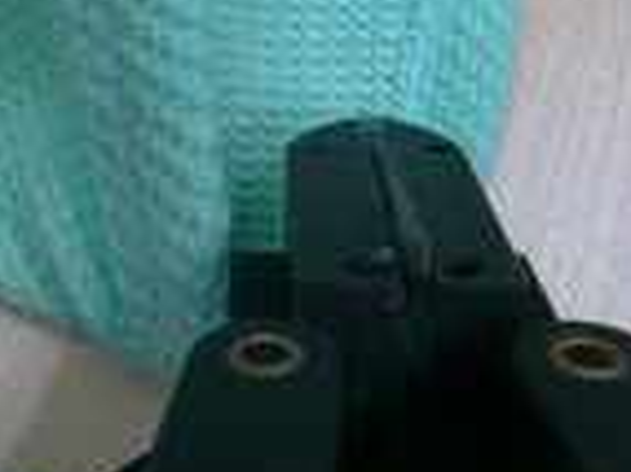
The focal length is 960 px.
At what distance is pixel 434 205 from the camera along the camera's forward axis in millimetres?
86

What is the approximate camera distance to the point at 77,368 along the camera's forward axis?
103 millimetres

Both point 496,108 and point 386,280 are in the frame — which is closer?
point 386,280

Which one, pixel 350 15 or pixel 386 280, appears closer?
pixel 386 280

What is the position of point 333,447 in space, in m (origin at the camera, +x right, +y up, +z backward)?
(0.001, -0.013, -0.062)

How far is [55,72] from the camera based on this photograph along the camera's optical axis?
0.09 metres

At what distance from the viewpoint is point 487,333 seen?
78 mm

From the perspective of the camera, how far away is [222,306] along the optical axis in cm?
8.8

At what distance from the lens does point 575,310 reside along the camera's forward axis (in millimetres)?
122

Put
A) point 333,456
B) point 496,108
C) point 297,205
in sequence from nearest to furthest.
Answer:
point 333,456 → point 297,205 → point 496,108

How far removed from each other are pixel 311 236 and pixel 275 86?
2.3 cm

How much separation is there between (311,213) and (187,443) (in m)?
0.03

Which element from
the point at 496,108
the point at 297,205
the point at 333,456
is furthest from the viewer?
the point at 496,108

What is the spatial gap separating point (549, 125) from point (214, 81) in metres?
0.06

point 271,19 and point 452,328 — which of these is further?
point 271,19

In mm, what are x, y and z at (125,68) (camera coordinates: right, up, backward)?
(-17, 15, -82)

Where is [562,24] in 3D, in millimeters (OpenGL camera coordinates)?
(34, 30, -132)

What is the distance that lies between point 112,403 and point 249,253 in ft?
0.09

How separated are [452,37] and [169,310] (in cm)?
5.3

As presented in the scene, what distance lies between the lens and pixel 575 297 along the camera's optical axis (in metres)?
0.12

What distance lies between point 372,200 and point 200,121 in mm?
17

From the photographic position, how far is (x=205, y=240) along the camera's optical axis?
87 millimetres

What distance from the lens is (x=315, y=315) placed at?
7.7 cm
